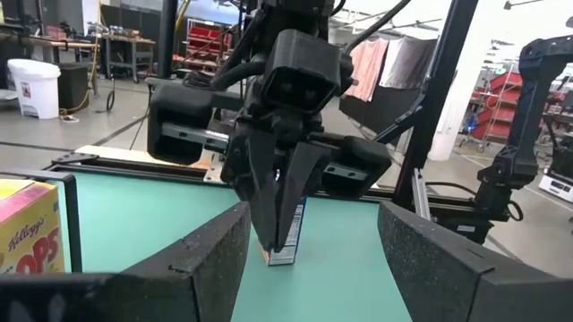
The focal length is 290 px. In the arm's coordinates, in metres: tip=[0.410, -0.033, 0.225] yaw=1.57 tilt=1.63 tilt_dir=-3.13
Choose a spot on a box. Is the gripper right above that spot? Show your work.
Box: pixel (30, 235)
Spot straight below the gripper: below the image
Offset right in the image ~ -0.174 m
Offset up in the image ~ 0.071 m
Image right, in the arm's axes = (cos(yaw), sin(yaw)) = (cos(1.57), sin(1.57)) = (0.001, 1.000)
Image up, in the arm's axes = (-sin(yaw), cos(yaw)) = (-1.000, 0.001)
Move = offset right * image right + offset up * image up = -0.174 * (0.001, 1.000) + 0.071 * (-1.000, 0.001) = (-0.071, -0.174) m
Goal = tip + move = (0.410, -0.033) + (-0.071, -0.174) = (0.339, -0.207) m
Length of the move = sqrt((-0.071)**2 + (-0.174)**2) = 0.188 m
Lined up (within 0.02 m)? 0.188 >= 0.02, so no
